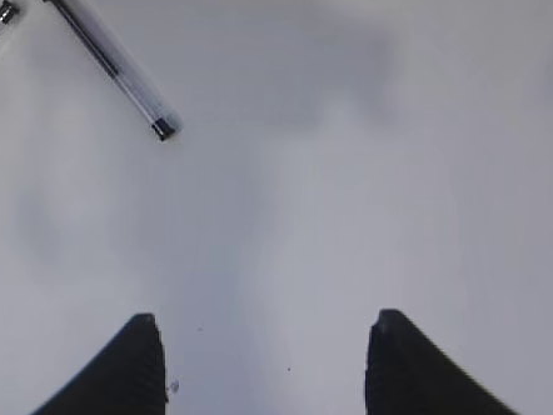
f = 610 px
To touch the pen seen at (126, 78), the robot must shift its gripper 2.3 inches left, 0.3 inches up and 7.4 inches forward.
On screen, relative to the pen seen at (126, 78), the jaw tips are lower.
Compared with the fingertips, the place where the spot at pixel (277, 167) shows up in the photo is higher.
